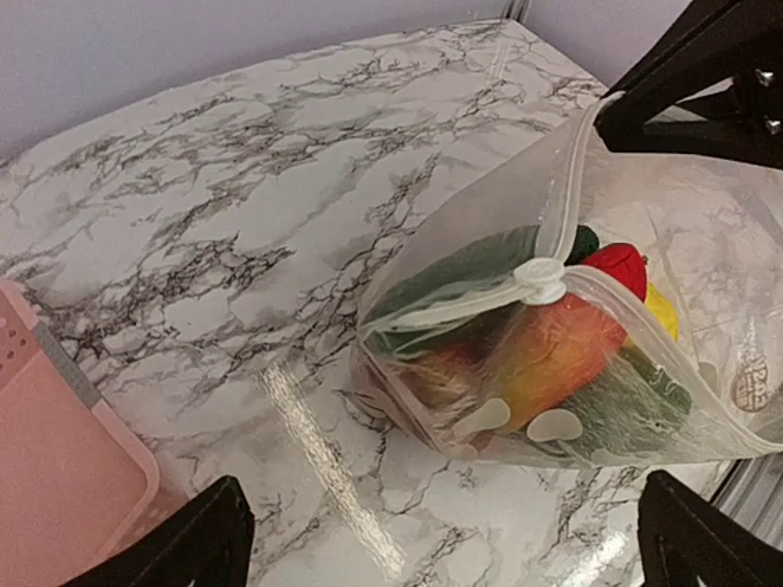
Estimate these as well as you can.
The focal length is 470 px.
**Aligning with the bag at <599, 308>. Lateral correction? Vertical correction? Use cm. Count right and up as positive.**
5.1, 1.3

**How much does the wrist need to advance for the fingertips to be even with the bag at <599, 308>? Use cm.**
6.5

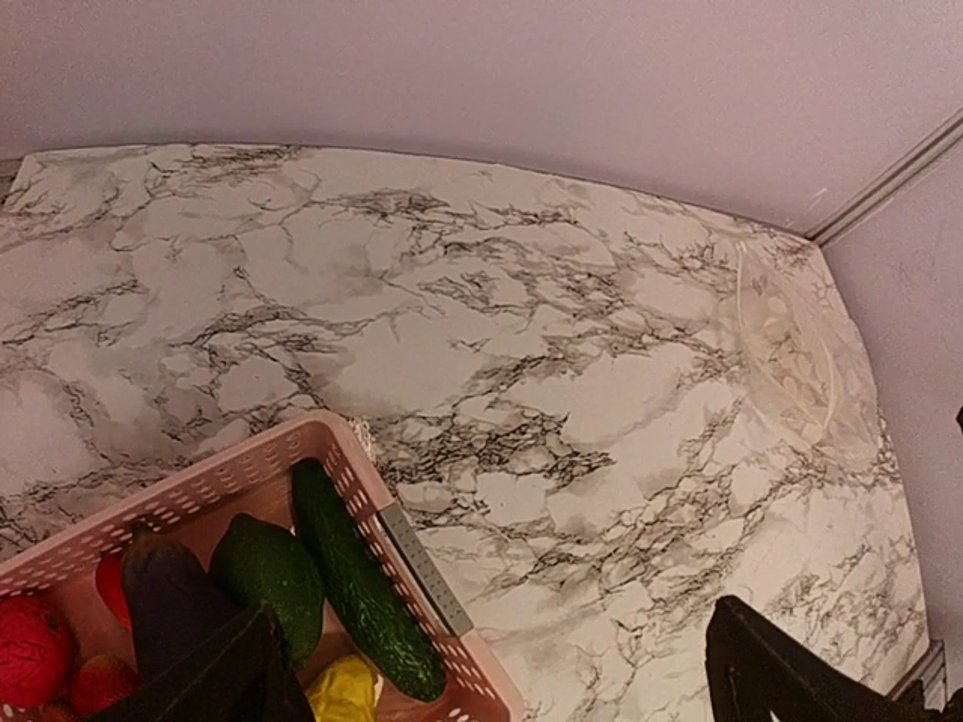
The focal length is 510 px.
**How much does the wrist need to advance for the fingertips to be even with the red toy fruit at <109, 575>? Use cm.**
8.4

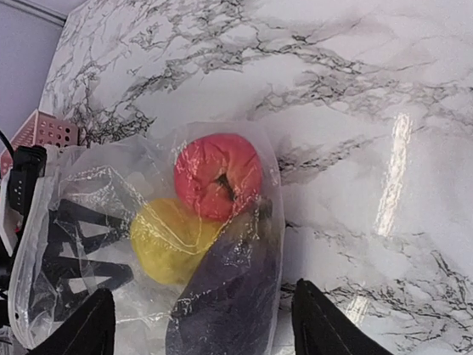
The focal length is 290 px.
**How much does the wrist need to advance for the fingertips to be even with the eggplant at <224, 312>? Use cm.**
4.1

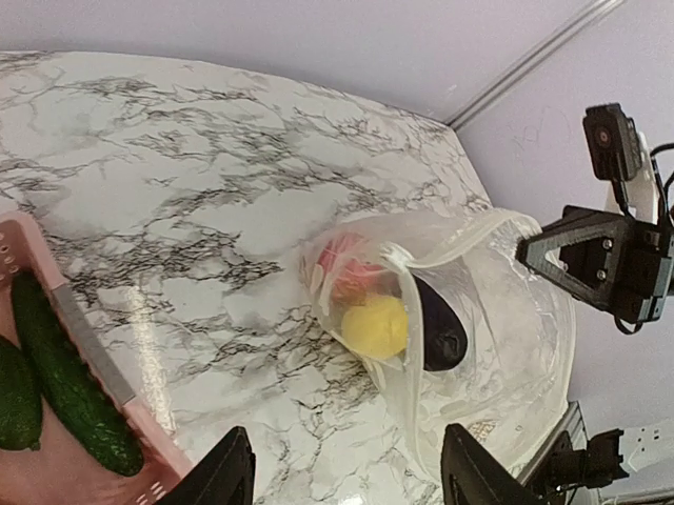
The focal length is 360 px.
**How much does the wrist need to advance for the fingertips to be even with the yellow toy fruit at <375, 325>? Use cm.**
20.7

